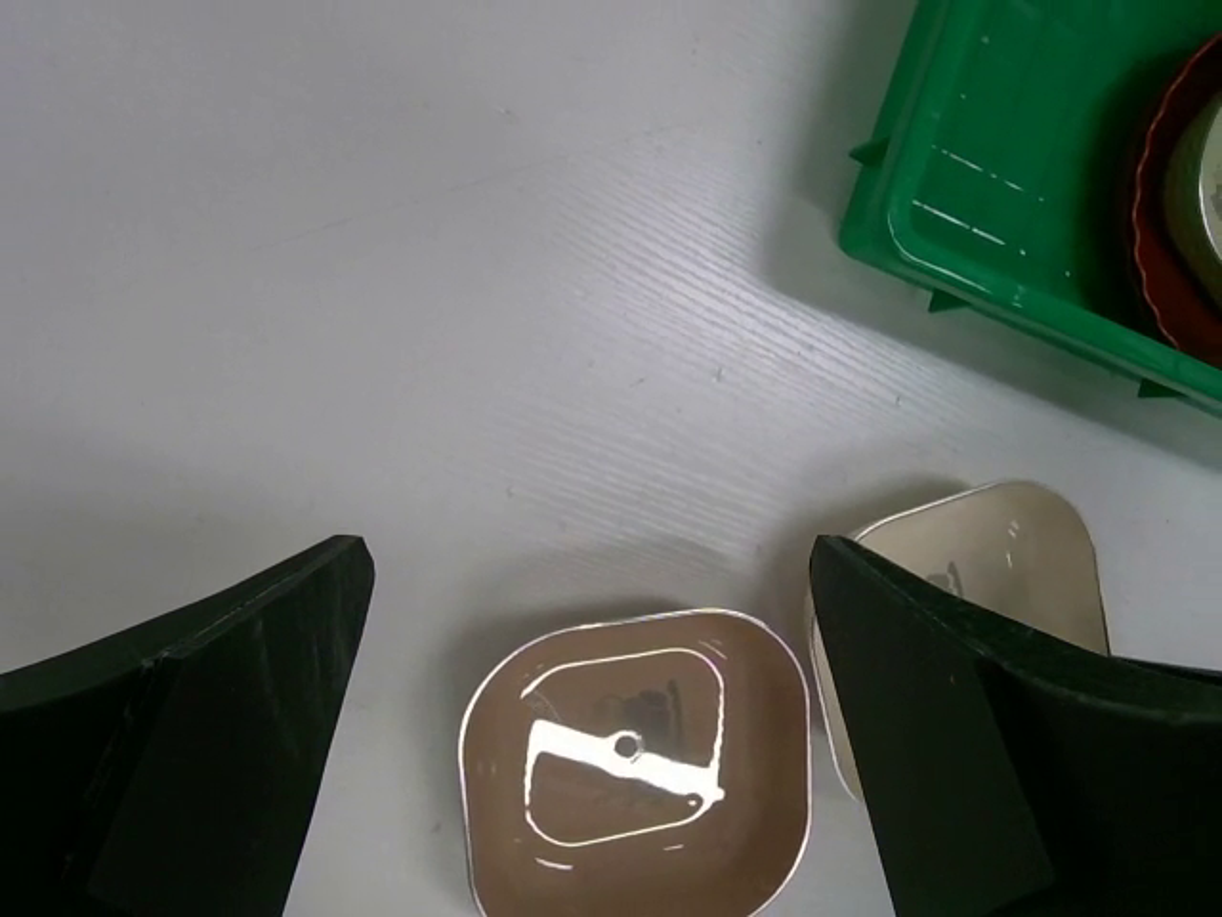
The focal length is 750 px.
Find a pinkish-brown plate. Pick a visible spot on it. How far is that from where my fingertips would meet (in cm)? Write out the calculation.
Where the fingertips would meet: at (586, 551), depth ≈ 14.9 cm
Pinkish-brown plate: at (634, 753), depth ≈ 32.8 cm
Forward = object depth − fingertip depth = 32.8 − 14.9 = 17.9 cm
Right of the fingertips ≈ 1.4 cm
Down from the fingertips ≈ 10.9 cm
Distance = √(forward² + right² + down²) = √(17.9² + 1.4² + 10.9²) = 21.0 cm
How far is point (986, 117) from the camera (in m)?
0.328
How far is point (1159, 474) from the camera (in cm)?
37.5
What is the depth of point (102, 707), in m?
0.073
